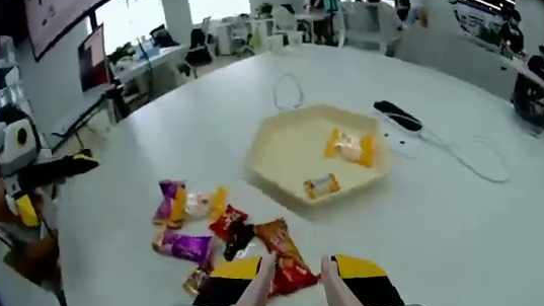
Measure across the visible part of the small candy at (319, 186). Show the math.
True size ≈ 4.2 cm
Endpoints: (306, 191), (337, 181)
Apparent size = √((337 − 306)² + (191 − 181)²) = 33 px
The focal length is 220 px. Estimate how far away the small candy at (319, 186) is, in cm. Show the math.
Distance from the camera = focal length × true size ÷ apparent size = 220 × 4.2 ÷ 33 = 28.0 cm
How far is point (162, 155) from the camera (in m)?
0.36
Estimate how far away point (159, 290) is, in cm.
17.0
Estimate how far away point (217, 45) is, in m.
4.14
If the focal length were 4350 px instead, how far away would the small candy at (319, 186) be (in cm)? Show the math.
Distance from the camera = focal length × true size ÷ apparent size = 4350 × 4.2 ÷ 33 = 553.6 cm
